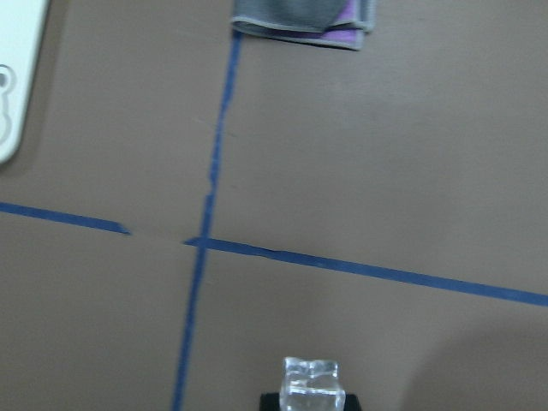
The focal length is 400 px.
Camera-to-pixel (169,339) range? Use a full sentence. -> Along the camera's viewing axis, pixel (169,339) is 37.6 cm out.
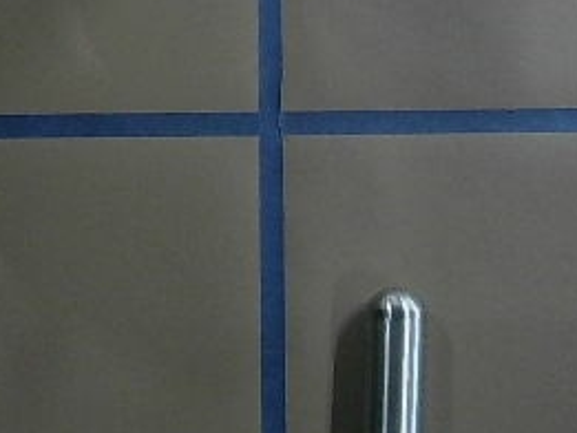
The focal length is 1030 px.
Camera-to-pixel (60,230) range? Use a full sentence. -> Along the camera's viewing axis, pixel (60,230) is 41.9 cm out.
